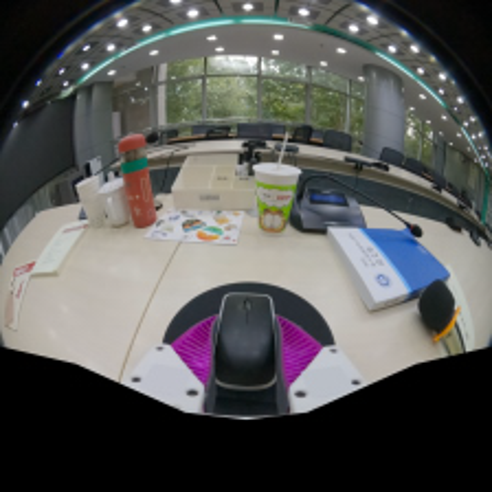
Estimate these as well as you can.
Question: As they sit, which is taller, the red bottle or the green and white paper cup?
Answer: The red bottle.

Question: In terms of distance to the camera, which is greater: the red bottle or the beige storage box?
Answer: The beige storage box.

